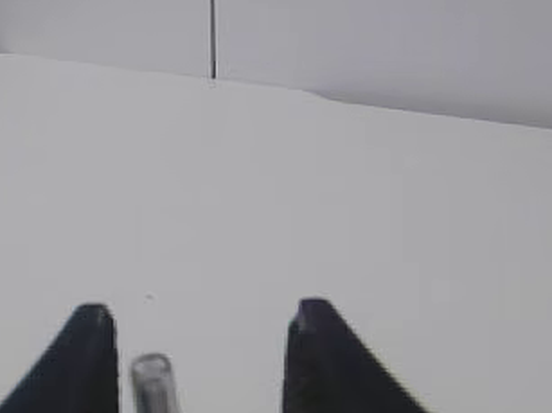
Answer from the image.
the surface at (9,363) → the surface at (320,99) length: 50.8 centimeters
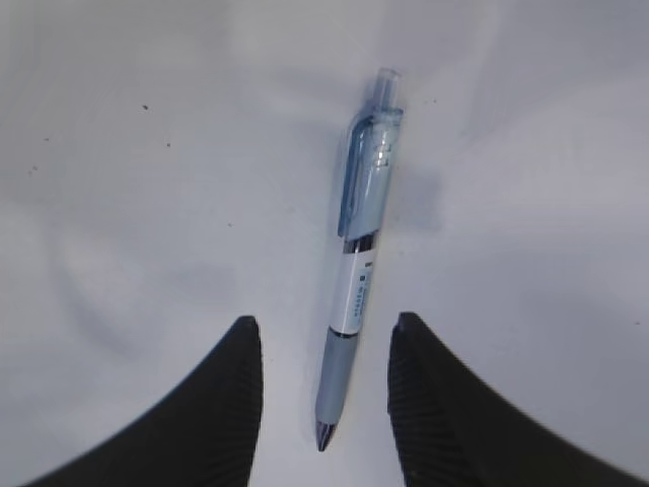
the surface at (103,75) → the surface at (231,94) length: 4.9 centimeters
